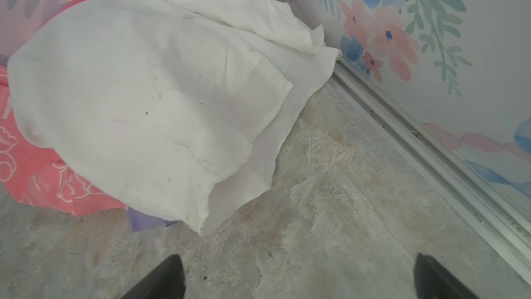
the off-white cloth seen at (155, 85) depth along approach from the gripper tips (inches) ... 5.6
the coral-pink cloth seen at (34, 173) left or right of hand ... left
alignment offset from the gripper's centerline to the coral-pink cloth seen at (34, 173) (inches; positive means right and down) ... -12.4, 3.4
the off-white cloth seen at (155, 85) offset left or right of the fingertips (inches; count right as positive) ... -4.8
